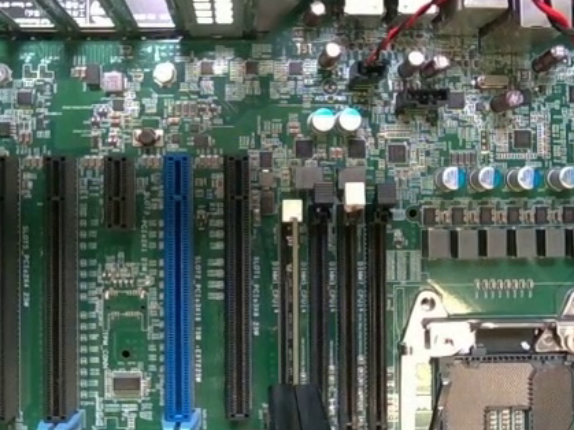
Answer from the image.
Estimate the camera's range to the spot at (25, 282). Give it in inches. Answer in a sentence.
The spot at (25, 282) has a depth from the camera of 7.3 inches.
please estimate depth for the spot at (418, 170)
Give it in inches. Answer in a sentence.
The spot at (418, 170) sits 7.8 inches from the camera.
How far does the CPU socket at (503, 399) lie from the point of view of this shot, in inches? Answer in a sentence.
Along the camera's viewing axis, the CPU socket at (503, 399) is 7.8 inches out.
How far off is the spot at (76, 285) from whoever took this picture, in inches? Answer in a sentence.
From where the picture was taken, the spot at (76, 285) is about 7.3 inches away.
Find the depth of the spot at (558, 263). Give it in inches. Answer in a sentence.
In camera coordinates, the spot at (558, 263) has a depth of 7.9 inches.
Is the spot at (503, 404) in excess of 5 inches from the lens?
Yes.
